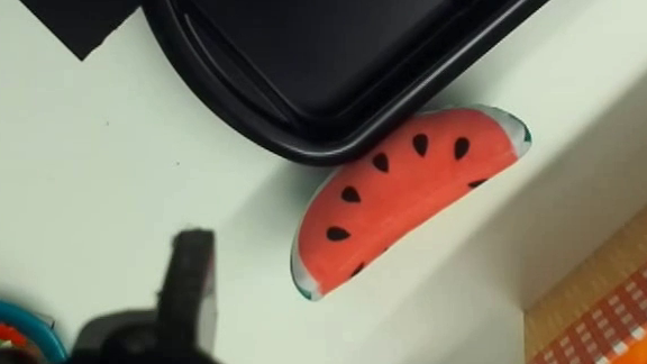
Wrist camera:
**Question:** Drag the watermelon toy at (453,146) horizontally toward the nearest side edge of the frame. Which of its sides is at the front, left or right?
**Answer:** right

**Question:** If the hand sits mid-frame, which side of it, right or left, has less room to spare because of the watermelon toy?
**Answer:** right

